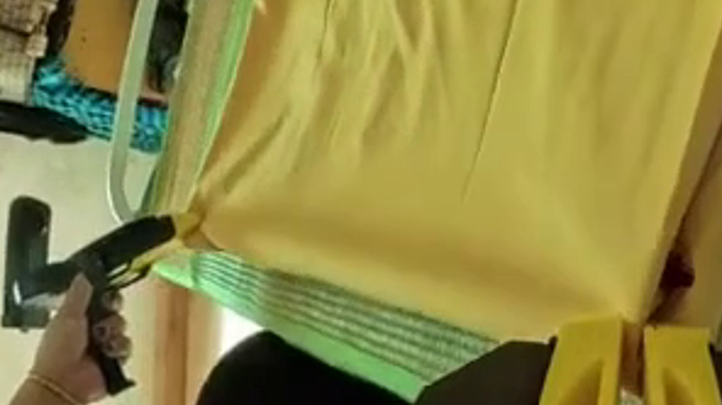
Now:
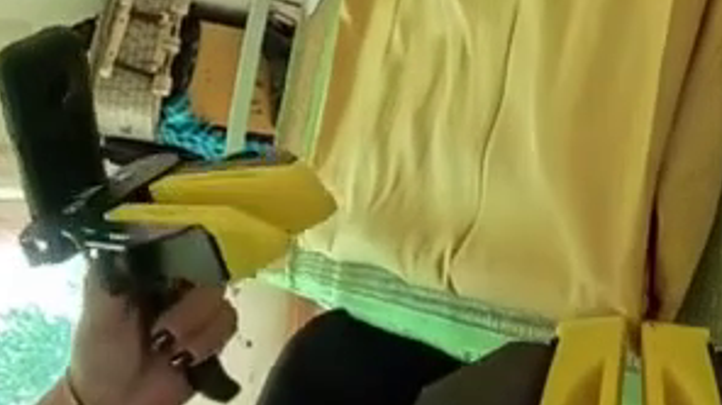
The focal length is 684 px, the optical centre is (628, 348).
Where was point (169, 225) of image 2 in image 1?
moved
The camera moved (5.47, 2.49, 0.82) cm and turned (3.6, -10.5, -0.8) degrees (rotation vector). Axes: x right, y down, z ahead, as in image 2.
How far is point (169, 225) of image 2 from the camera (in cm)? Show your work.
Same point in image 1: it moved, so can't triangulate
Depth by eye ≈ 24.7 cm
